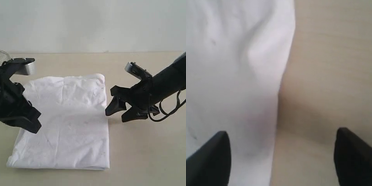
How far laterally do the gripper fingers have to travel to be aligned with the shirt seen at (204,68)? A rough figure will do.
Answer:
It comes to 6 centimetres left.
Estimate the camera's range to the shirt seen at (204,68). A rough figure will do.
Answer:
Approximately 19 centimetres.
